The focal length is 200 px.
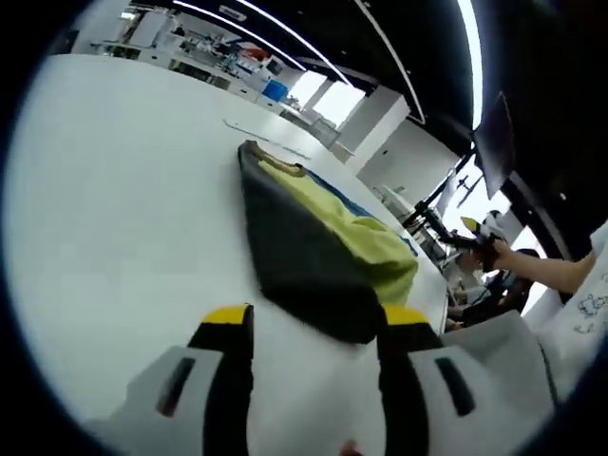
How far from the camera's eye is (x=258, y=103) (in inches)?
82.19

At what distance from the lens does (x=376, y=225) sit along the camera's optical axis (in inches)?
11.20

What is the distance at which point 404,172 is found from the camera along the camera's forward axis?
478.9cm

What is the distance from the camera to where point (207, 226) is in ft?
0.505

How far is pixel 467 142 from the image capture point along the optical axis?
3.225 m

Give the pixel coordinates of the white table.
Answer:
[114, 210]

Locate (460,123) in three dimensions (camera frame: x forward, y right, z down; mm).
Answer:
(2884, 3009, -2012)

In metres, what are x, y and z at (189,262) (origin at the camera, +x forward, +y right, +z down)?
(0.118, -0.086, 0.029)

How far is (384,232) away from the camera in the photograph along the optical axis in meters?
0.232

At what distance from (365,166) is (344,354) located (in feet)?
18.616

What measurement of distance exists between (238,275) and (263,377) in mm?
78

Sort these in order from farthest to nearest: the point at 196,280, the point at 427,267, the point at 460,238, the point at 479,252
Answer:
the point at 427,267 > the point at 460,238 > the point at 479,252 > the point at 196,280

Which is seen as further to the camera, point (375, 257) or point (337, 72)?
point (337, 72)

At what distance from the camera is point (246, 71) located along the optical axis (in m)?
4.778

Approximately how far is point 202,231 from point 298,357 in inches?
4.82

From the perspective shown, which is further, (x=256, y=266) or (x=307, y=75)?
(x=307, y=75)

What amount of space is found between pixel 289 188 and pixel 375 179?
534.3 centimetres

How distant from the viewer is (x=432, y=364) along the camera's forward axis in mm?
49
